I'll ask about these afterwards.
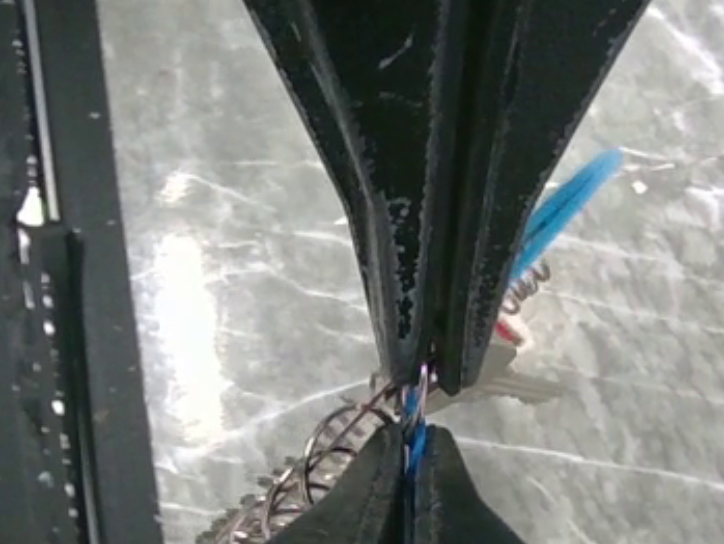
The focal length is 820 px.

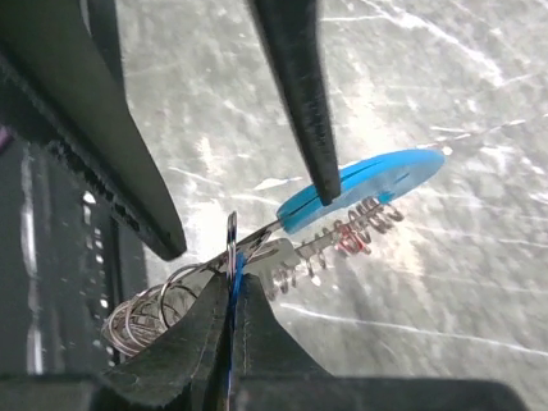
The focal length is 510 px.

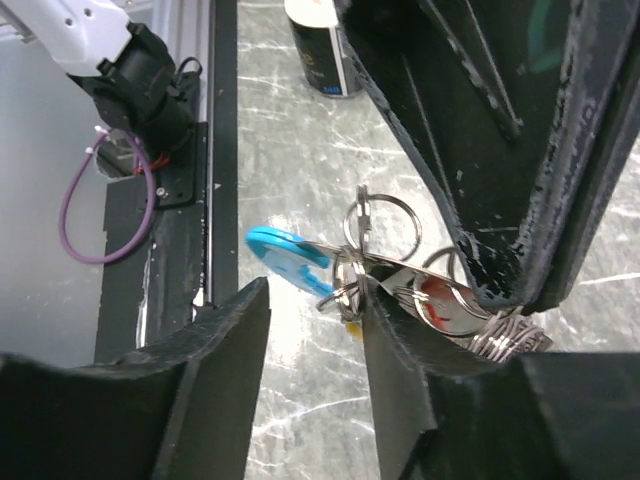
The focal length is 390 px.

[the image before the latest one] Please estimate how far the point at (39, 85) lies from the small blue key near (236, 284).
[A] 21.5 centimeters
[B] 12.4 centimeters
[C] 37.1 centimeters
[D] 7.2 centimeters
D
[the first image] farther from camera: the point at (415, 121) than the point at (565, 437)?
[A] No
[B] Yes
A
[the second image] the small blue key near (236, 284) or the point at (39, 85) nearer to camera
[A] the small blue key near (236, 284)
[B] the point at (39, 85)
B
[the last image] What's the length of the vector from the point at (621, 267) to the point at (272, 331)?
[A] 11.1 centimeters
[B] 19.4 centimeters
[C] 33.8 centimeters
C
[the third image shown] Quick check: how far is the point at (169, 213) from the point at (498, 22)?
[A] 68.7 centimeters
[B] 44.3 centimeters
B
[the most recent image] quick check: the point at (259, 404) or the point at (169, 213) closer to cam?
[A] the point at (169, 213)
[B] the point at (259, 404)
B
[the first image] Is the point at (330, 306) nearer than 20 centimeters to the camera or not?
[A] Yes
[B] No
B
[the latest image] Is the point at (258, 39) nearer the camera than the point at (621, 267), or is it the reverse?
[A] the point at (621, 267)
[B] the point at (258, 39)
A
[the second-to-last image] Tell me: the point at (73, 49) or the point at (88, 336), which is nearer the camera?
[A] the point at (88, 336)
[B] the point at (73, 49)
B
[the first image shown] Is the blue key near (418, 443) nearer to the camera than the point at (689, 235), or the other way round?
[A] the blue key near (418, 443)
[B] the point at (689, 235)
A
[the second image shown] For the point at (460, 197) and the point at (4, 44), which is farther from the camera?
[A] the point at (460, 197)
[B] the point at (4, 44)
A
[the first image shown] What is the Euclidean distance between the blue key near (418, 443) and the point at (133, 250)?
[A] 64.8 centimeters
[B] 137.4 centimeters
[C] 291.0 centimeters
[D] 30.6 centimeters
D
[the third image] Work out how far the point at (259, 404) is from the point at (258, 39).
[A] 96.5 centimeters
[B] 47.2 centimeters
B
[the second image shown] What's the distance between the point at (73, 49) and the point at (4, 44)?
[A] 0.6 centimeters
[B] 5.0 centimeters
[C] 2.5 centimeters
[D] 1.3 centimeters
C
